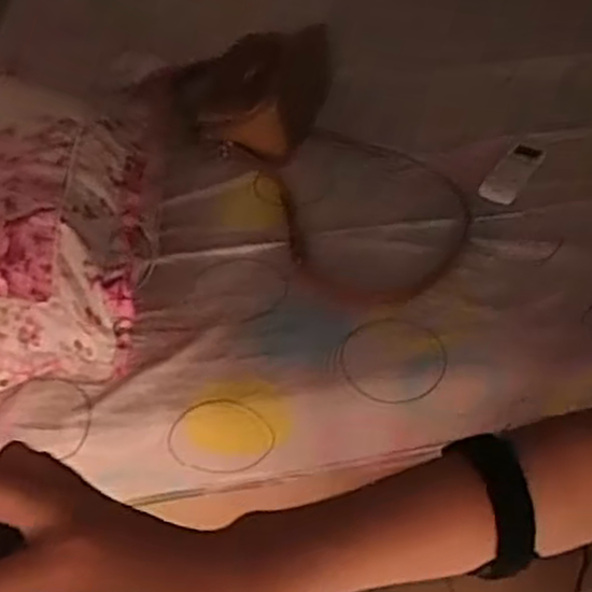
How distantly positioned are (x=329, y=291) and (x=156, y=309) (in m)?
0.207

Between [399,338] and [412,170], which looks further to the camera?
[412,170]

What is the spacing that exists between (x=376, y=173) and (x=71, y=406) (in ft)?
1.677

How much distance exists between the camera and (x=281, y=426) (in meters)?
0.888

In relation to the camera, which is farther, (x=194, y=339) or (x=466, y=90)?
(x=466, y=90)

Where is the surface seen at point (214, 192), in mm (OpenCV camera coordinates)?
(-112, -144, 1128)

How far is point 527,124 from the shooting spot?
1.547 m

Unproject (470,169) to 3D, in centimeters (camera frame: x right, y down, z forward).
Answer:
(24.6, -17.8, 112.6)

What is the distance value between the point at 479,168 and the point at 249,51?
0.429 m

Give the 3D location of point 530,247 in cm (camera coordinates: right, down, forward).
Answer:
(29.2, -6.1, 99.4)

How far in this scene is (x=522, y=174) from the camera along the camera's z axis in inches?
43.52

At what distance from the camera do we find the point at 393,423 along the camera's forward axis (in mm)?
890

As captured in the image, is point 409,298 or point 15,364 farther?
point 409,298

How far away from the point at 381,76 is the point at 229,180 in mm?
414

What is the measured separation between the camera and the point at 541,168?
1133 millimetres

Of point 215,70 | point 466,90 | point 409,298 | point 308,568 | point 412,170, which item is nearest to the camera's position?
point 308,568

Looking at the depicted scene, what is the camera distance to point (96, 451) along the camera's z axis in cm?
87.1

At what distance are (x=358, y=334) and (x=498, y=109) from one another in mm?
791

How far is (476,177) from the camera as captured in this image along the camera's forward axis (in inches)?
44.06

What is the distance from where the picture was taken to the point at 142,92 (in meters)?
1.178

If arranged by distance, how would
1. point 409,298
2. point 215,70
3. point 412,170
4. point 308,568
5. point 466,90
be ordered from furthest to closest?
point 466,90 > point 215,70 > point 412,170 > point 409,298 > point 308,568

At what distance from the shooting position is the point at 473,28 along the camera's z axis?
135.1cm

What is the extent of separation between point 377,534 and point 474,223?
2.379 feet
